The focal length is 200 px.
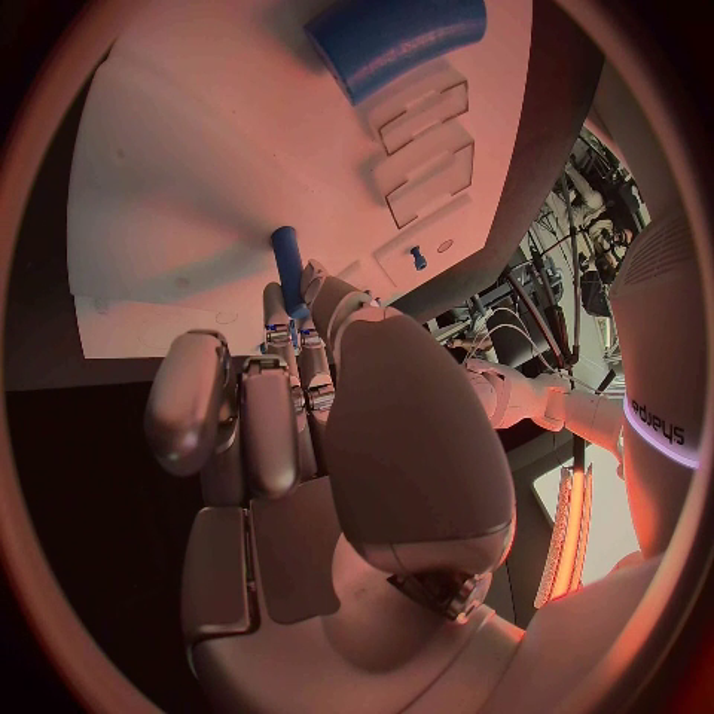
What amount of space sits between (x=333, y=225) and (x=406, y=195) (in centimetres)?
5.8

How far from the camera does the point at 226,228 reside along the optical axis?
102mm

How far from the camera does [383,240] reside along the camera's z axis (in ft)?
0.603

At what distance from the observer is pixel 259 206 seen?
0.102 meters

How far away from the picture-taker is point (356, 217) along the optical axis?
0.479ft

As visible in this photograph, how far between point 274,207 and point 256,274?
58mm

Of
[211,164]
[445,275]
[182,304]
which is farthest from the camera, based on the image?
[445,275]

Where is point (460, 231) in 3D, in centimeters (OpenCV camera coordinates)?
(13.5, -12.5, 21.0)

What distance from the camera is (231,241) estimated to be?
112 mm

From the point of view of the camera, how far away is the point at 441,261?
0.265m

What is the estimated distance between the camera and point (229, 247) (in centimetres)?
11.6

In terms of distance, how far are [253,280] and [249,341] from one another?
109 millimetres

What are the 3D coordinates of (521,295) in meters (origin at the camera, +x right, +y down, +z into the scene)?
(0.552, -0.159, 0.501)

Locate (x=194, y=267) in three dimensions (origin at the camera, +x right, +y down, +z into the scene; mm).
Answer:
(-111, -51, 111)

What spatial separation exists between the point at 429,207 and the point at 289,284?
13.9 centimetres

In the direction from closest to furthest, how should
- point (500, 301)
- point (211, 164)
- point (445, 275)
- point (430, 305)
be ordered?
point (211, 164)
point (445, 275)
point (430, 305)
point (500, 301)

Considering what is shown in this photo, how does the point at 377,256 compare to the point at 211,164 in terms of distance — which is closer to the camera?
the point at 211,164

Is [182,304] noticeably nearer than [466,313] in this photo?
Yes

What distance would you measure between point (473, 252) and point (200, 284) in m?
0.378

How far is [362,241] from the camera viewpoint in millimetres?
175

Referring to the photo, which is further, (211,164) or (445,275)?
(445,275)

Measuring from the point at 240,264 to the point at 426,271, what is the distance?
0.810 ft

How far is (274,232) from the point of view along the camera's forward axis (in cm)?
12.1
